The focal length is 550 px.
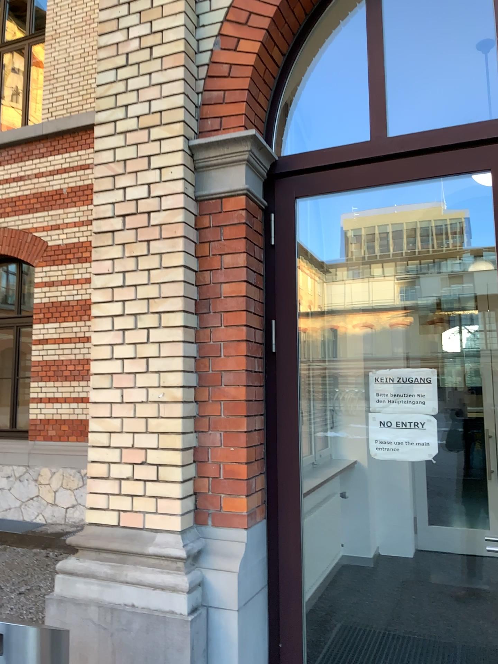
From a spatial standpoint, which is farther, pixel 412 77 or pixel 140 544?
pixel 412 77

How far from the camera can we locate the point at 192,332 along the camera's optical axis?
254cm

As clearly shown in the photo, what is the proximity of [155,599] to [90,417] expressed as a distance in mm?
868

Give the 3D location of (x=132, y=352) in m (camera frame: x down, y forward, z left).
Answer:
(0.13, 2.60, 0.55)

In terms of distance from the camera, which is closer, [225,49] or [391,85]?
[225,49]

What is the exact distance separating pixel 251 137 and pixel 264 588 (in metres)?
2.15

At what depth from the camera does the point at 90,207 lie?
110 inches

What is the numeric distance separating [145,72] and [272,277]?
3.97ft

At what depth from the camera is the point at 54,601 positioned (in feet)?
8.17

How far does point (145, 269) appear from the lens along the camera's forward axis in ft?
8.61

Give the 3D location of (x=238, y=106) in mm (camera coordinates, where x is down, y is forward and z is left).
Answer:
(-1092, 2750, 47)

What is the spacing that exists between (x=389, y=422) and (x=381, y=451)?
0.14m

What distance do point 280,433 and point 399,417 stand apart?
56cm

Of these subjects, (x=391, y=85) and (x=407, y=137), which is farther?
(x=391, y=85)

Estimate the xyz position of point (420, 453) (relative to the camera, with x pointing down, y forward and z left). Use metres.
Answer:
(0.59, 2.51, -0.79)

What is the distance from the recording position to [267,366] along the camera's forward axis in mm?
2650

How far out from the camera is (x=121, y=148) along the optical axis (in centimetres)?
276

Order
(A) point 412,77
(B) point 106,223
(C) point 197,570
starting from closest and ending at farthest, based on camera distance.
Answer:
(C) point 197,570 < (B) point 106,223 < (A) point 412,77

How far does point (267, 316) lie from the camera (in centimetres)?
268

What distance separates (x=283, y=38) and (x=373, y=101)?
1.91ft

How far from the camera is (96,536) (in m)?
2.51

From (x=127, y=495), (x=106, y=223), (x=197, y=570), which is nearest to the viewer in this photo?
(x=197, y=570)

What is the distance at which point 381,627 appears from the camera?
385 centimetres
